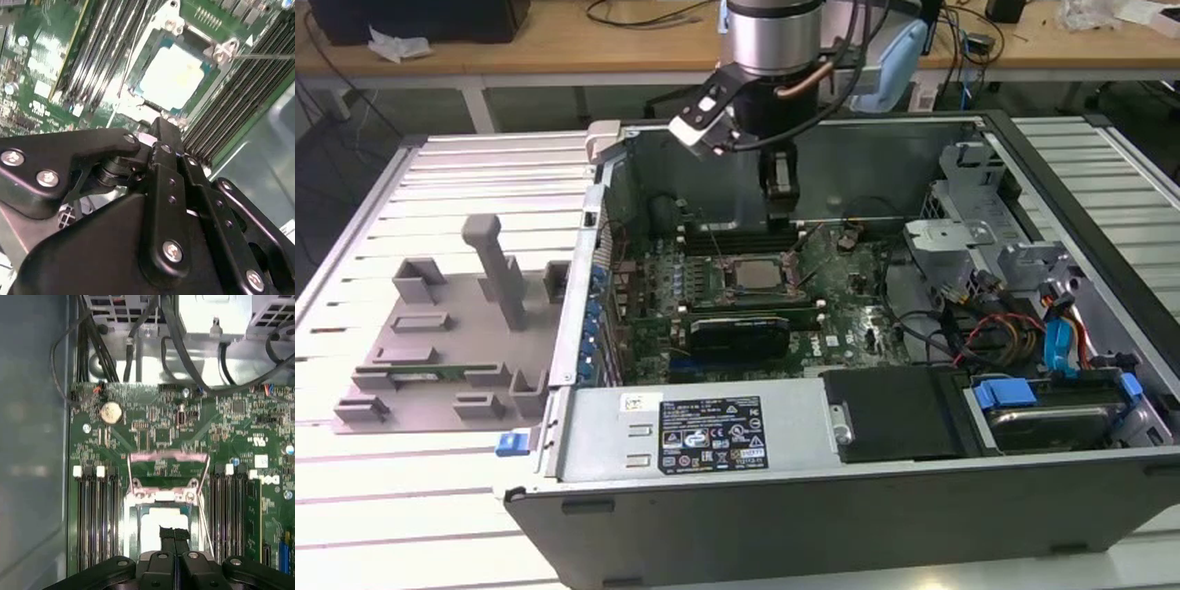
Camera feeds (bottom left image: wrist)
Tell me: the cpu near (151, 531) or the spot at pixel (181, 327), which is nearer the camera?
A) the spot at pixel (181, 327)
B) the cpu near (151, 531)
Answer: A)
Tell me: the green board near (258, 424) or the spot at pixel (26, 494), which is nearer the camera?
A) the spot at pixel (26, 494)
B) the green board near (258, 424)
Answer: A)
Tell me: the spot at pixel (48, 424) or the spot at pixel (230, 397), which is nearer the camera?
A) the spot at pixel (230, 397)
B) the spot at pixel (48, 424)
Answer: B)
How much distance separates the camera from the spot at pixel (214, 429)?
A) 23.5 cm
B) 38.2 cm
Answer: A)
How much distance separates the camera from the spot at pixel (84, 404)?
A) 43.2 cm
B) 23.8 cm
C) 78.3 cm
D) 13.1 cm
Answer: B)
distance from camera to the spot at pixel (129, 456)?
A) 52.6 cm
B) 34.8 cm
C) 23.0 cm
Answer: C)
